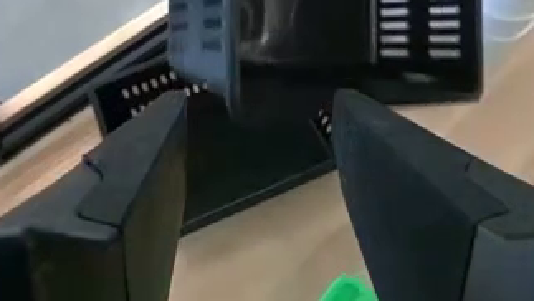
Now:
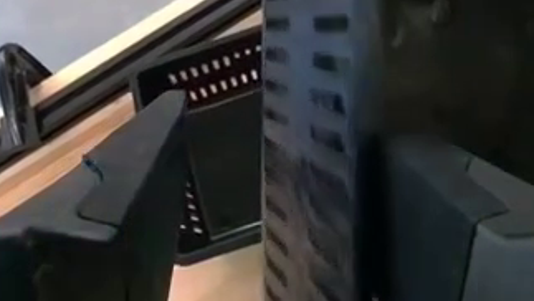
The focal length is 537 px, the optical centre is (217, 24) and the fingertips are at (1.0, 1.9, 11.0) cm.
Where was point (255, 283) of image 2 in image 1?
[206, 267]
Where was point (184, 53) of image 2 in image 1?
[137, 69]
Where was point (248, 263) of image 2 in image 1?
[198, 250]
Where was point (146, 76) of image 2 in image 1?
[103, 92]
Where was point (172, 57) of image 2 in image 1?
[127, 72]
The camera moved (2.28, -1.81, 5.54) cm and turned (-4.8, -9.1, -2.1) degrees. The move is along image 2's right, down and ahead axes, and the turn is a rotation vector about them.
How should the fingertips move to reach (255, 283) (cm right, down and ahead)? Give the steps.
In image 1: (206, 267)
Lens distortion: small
With the camera's turn undone = (206, 267) rotated by (4.8, 9.1, 2.1) degrees = (283, 217)
Shift in y = 217 - 283 = -66 px
Pixels from centre = 217 - 24 = 193 px
Depth = (focal length * move down - pixels from centre * move ahead) / shift = (537 * (-1.81) - 193 * 5.54) / (-66) = (-971.97 - 1069.22) / (-66) = -2041.19 / (-66) = 30.9 cm
Right of the camera = (x - centre x) * depth / focal length = (255 - 217) * 30.9 / 537 = 2.2 cm
Down from the camera = (y - centre y) * depth / focal length = (283 - 24) * 30.9 / 537 = 14.9 cm
From the fingertips = (right, down, depth) - fingertips = (2.2, 14.9, 30.9) - (1.0, 1.9, 11.0) = (1.2, 13.0, 19.9) cm
Would closing now pinch that exact spot? no
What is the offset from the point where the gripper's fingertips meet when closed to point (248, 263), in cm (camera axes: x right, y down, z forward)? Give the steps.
In image 1: (198, 250)
Lens distortion: small
With the camera's turn undone = (198, 250) rotated by (4.8, 9.1, 2.1) degrees = (276, 201)
Shift in y = 201 - 263 = -62 px
Pixels from centre = 201 - 24 = 177 px
Depth = (focal length * move down - pixels from centre * move ahead) / shift = (537 * (-1.81) - 177 * 5.54) / (-62) = (-971.97 - 980.58) / (-62) = -1952.55 / (-62) = 31.5 cm
Right of the camera ≈ 1.9 cm
Down from the camera ≈ 14.2 cm
From the fingertips = (right, down, depth) - fingertips = (1.9, 14.2, 31.5) - (1.0, 1.9, 11.0) = (0.9, 12.3, 20.5) cm
Would closing now pinch that exact spot? no
